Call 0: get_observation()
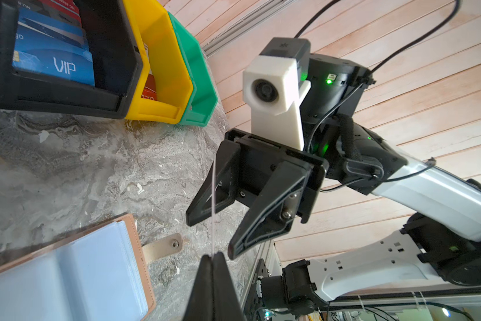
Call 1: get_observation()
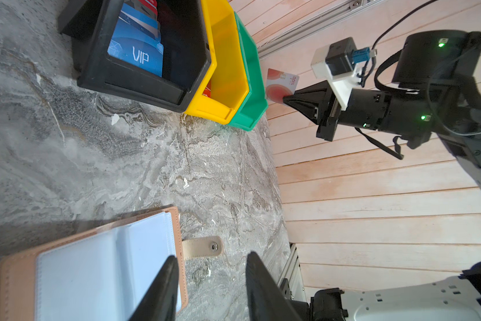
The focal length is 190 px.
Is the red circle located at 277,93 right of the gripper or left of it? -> That's right.
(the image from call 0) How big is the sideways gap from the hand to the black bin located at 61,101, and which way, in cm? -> Should be 13.3 centimetres left.
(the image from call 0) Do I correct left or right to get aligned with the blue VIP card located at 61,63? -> Going by the photo, left.
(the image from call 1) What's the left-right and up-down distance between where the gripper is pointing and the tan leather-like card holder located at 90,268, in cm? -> You'd go 8.3 centimetres left and 4.0 centimetres down.
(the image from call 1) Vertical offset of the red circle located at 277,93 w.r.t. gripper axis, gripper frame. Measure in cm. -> Should be 1.5 centimetres up.
